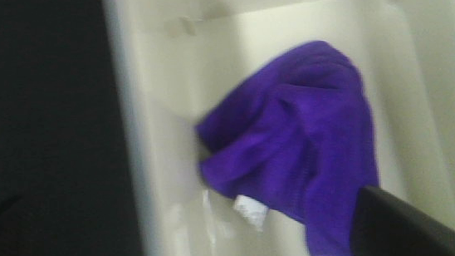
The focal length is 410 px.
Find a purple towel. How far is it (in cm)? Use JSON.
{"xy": [288, 138], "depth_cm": 35.2}
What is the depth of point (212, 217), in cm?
38.6
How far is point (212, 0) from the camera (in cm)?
37.1
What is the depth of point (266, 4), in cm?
40.1
